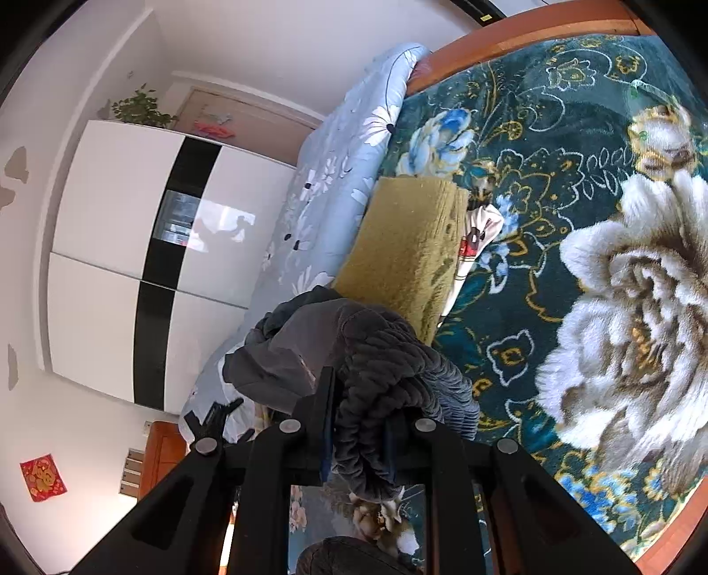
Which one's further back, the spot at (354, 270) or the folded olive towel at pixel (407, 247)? spot at (354, 270)
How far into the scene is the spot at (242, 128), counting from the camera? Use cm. 238.1
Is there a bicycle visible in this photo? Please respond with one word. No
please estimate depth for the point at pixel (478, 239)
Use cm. 28.4
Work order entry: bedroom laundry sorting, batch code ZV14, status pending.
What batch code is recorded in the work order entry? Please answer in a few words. Batch code ZV14
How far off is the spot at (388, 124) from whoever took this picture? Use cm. 53.5
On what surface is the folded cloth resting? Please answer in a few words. A bed with floral bedding
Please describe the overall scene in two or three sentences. The photo shows a tilted view of a bedroom, with a bed covered in a dark teal floral spread and a light blue floral fabric beyond it. A black gripper is at a bunched dark grey ribbed item, next to a folded olive cloth. In the background stands a white cabinet with black panels, with a green plant near its top.
